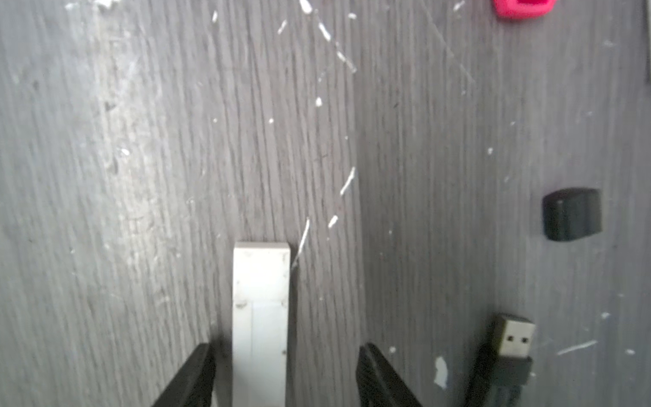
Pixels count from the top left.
Operator: Is the flat white rectangular USB stick located at x=261, y=289 more than 6 cm from where the picture was taken?
A) No
B) Yes
Robot: B
Operator: Along the viewing direction, how far away is the short black USB drive located at x=501, y=372?
A) 21.0 cm
B) 11.2 cm
C) 3.2 cm
D) 6.0 cm
Robot: B
Operator: distance the flat white rectangular USB stick located at x=261, y=289 and the small rounded black cap located at x=571, y=213
A) 10.6 cm
B) 3.3 cm
C) 18.8 cm
D) 5.9 cm
Robot: A
Operator: Depth reading at the spot at x=207, y=229?
A) 31.7 cm
B) 16.7 cm
C) 8.8 cm
Robot: C
Operator: How far off is the small rounded black cap located at x=571, y=213 from whoever took this picture?
A) 10.8 cm
B) 19.1 cm
Robot: A
Operator: Next, the distance between the short black USB drive located at x=501, y=372 and the spot at x=625, y=196.
A) 4.1 cm
B) 7.5 cm
Robot: B
Operator: What's the z-distance of the spot at x=625, y=196 from the camera?
A) 44.7 cm
B) 23.0 cm
C) 11.9 cm
Robot: C
Operator: the depth at the spot at x=387, y=351?
A) 10.9 cm
B) 5.3 cm
Robot: A
